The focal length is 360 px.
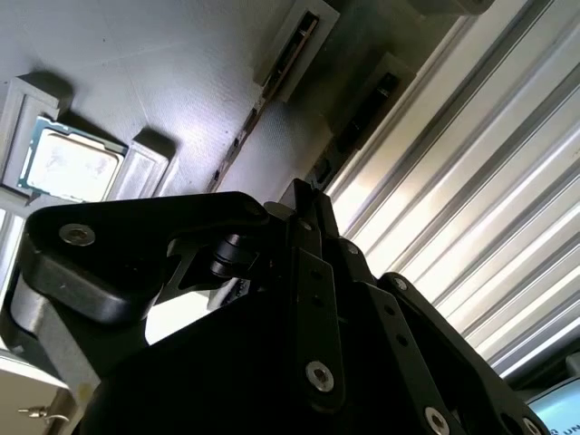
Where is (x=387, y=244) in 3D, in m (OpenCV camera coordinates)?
(0.056, 0.016, 0.204)

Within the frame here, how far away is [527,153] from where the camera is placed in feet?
0.592

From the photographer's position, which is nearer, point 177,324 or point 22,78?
point 22,78

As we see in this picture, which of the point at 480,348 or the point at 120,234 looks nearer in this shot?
the point at 120,234

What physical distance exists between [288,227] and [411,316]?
45 millimetres

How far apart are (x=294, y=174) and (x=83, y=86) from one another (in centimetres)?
9.9

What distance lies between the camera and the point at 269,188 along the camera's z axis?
17.7 centimetres

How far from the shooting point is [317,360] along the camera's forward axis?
0.064 meters

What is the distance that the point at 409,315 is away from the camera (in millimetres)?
102

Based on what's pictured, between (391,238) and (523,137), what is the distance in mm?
83

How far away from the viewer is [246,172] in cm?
17.2

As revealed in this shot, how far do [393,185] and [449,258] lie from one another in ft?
0.207

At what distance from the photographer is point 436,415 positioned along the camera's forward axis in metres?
0.061

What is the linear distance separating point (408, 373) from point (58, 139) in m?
0.158

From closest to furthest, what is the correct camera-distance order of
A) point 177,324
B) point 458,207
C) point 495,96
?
point 495,96
point 458,207
point 177,324

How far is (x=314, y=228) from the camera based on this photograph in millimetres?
119

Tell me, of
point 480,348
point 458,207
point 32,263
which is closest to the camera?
point 32,263

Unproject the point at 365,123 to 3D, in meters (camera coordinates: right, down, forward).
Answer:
(0.030, -0.036, 0.140)

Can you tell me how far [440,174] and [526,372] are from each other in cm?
19.2

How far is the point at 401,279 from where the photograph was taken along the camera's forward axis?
0.117 meters

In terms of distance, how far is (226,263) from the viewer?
10.9 centimetres

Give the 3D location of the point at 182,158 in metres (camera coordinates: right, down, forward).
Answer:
(-0.050, -0.027, 0.167)

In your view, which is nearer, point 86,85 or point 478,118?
point 86,85
